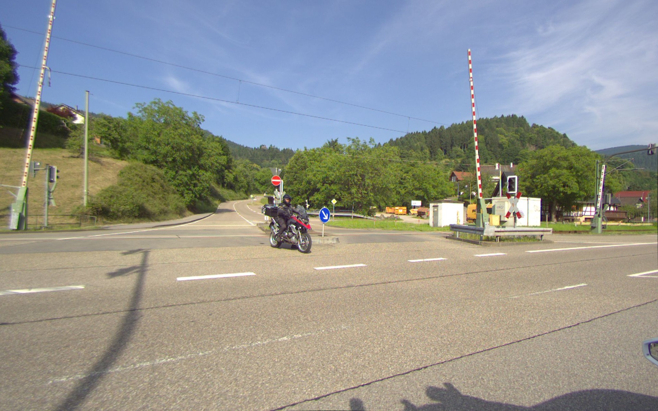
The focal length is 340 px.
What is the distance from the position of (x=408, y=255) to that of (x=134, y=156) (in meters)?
40.9

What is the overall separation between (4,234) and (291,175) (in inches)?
2411

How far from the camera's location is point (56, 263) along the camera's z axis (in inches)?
298

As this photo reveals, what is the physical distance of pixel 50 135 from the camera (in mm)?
43069

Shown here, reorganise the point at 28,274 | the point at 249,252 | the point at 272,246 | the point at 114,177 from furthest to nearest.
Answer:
the point at 114,177, the point at 272,246, the point at 249,252, the point at 28,274

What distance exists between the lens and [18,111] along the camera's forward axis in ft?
133

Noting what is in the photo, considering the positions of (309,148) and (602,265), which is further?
(309,148)

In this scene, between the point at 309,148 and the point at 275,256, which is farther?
the point at 309,148

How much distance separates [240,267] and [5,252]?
6.48 metres

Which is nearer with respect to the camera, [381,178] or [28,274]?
[28,274]

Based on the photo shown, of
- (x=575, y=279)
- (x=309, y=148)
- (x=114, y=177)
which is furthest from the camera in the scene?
(x=309, y=148)

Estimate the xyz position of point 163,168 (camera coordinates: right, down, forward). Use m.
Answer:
(-21.42, -4.85, 43.12)

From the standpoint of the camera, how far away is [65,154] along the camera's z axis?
32170mm

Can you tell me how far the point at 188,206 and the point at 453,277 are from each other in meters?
45.9

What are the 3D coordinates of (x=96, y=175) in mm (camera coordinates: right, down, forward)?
(-20061, -2662, 28765)

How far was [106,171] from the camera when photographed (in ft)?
100

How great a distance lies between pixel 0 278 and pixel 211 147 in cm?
4563

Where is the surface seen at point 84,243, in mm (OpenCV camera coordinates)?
(-7814, 1074, 10652)

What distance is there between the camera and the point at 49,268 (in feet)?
22.8

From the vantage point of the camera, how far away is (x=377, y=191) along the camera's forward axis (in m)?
57.7

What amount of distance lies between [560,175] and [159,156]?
5539cm

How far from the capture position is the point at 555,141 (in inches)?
2065

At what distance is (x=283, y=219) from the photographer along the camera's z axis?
444 inches
